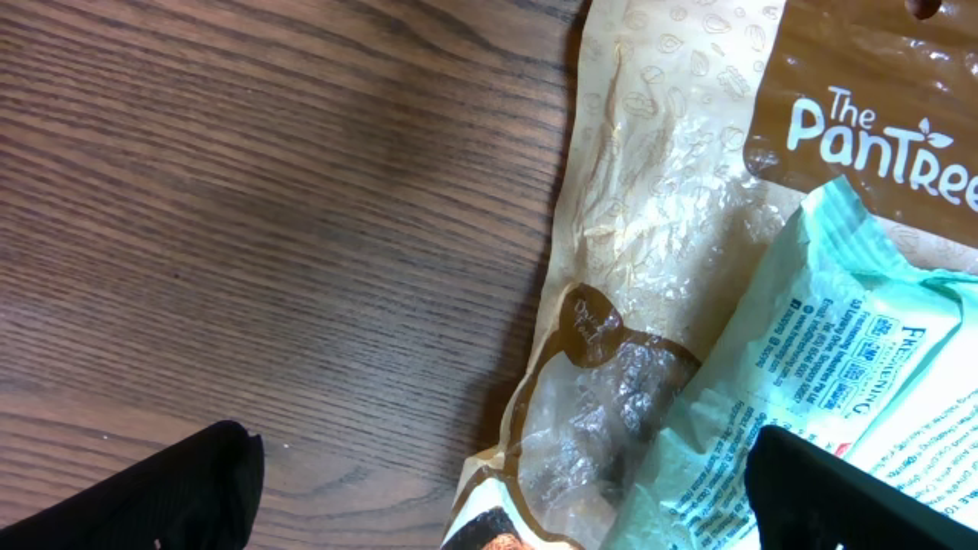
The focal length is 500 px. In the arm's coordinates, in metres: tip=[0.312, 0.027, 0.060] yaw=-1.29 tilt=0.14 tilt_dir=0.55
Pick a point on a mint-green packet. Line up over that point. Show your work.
Mint-green packet: at (853, 326)
Going straight down, the gripper lands at: (496, 313)
Error right in the image ~ 0.068 m
Error up in the image ~ 0.025 m (measured in the arm's xy plane; from this camera angle, the point appears below the landing spot)
Image right, in the arm's axes = (cos(yaw), sin(yaw)) = (cos(-1.29), sin(-1.29)) = (0.277, -0.961)
Image up, in the arm's axes = (-sin(yaw), cos(yaw)) = (0.961, 0.277)
Move = error right * image right + error up * image up = 0.068 * (0.277, -0.961) + 0.025 * (0.961, 0.277) = (0.043, -0.058) m
New position = tip + move = (0.312, 0.027) + (0.043, -0.058) = (0.355, -0.031) m
Length of the move = sqrt(0.043**2 + (-0.058)**2) = 0.072 m
Lined up before the move (within 0.02 m)? 0.072 >= 0.02, so no
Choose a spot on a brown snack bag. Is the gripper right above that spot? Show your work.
Brown snack bag: at (752, 98)
Going straight down, the gripper lands at: (496, 313)
Error right in the image ~ 0.060 m
Error up in the image ~ 0.066 m
Image right, in the arm's axes = (cos(yaw), sin(yaw)) = (cos(-1.29), sin(-1.29)) = (0.277, -0.961)
Image up, in the arm's axes = (-sin(yaw), cos(yaw)) = (0.961, 0.277)
Move = error right * image right + error up * image up = 0.060 * (0.277, -0.961) + 0.066 * (0.961, 0.277) = (0.080, -0.039) m
New position = tip + move = (0.312, 0.027) + (0.080, -0.039) = (0.392, -0.012) m
Length of the move = sqrt(0.080**2 + (-0.039)**2) = 0.089 m
Lined up (within 0.02 m)? 0.089 >= 0.02, so no
